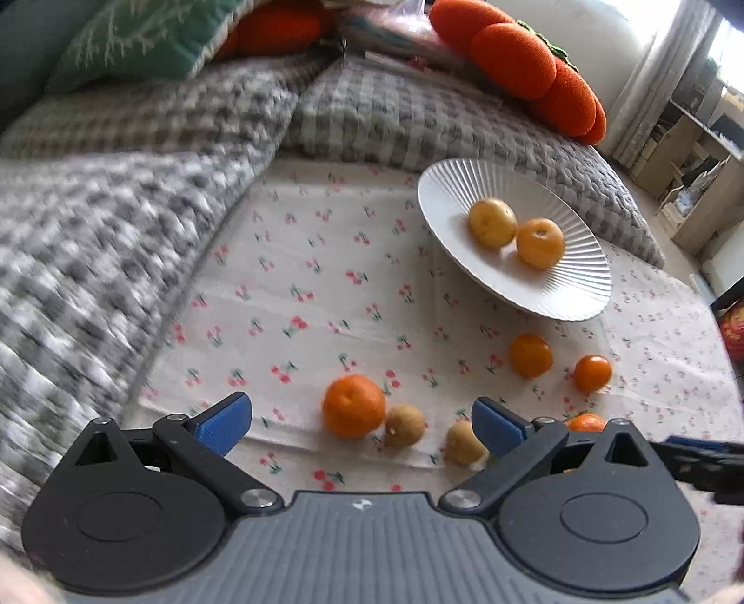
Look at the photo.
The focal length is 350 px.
the longan aperture needed (millimetres): 24
closest between the white ribbed plate and the grey checked blanket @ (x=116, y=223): grey checked blanket
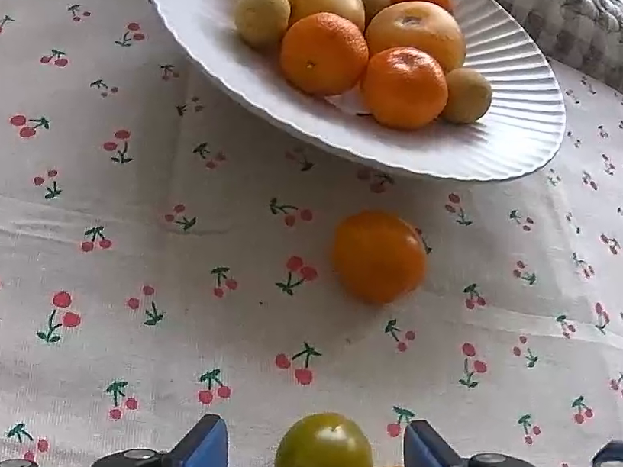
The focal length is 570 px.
the loose orange aperture needed (millimetres): 35
closest between the loose orange and the white ribbed plate: loose orange
